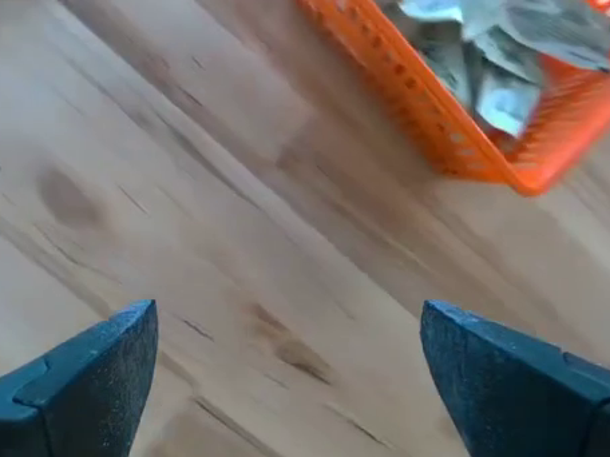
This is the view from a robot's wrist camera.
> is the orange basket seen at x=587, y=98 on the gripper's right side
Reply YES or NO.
YES
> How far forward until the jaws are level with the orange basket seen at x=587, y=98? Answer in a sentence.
The along-axis distance from the fingertips to the orange basket seen at x=587, y=98 works out to 99 mm.
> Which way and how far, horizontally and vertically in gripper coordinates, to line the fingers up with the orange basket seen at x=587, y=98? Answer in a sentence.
The in-plane displacement from the gripper axis to the orange basket seen at x=587, y=98 amounts to 132 mm to the right and 49 mm up.
